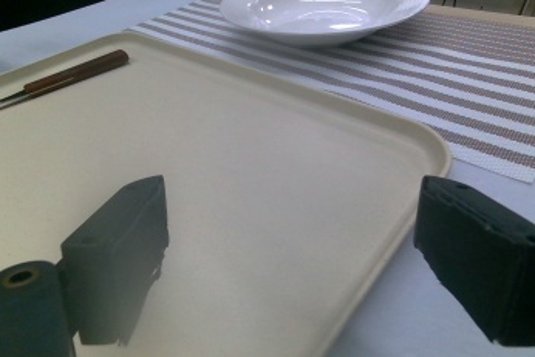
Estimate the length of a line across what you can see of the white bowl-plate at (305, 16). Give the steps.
Real span ≈ 17.1 cm
Edges: (223, 17), (412, 17)
Apparent span = 412 - 223 = 189 px
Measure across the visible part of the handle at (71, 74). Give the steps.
Real span ≈ 9.6 cm
Edges: (26, 92), (127, 54)
Apparent span = √((127 - 26)² + (92 - 54)²) = 108 px
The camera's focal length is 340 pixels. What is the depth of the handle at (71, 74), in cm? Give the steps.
Depth = focal length · real span / apparent span = 340 · 9.6 / 108 = 30.2 cm
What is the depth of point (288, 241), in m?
0.163
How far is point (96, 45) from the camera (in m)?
0.372
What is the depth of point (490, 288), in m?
0.069
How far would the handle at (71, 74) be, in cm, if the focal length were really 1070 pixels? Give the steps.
Depth = focal length · real span / apparent span = 1070 · 9.6 / 108 = 95.1 cm
